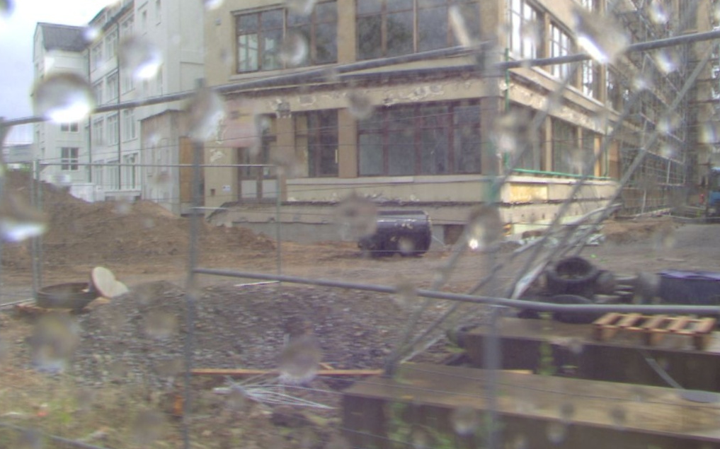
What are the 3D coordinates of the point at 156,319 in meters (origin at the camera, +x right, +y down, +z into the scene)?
(-2.14, 0.95, 7.56)

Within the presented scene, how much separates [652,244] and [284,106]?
48.4ft

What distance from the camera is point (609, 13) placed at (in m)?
3.57

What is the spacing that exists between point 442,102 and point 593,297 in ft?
61.9

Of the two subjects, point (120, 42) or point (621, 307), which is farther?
point (120, 42)

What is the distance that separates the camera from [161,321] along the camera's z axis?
7.52 metres

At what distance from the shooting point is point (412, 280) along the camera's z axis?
13.4 meters

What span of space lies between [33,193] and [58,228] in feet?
32.7

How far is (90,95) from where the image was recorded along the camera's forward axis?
259ft

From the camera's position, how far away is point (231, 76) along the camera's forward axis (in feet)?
96.0

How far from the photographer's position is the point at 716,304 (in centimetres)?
653

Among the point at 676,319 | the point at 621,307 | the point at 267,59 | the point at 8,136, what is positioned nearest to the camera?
the point at 8,136

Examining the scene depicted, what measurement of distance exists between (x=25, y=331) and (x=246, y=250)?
36.9 ft

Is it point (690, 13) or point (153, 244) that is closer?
point (690, 13)

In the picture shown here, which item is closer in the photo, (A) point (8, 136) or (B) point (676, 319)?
(A) point (8, 136)

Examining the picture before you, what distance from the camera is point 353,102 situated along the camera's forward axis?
86.1ft

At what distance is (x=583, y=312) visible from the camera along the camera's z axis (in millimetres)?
5989

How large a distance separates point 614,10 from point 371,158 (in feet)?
80.5

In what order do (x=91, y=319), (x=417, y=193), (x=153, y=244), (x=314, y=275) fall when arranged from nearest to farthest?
(x=91, y=319)
(x=314, y=275)
(x=153, y=244)
(x=417, y=193)

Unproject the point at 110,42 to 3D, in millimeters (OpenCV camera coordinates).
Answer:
(-24733, -17602, 70568)

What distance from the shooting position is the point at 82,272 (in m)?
15.4

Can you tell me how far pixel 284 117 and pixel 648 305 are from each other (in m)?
23.5

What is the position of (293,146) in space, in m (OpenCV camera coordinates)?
(-2.63, -3.01, 27.96)
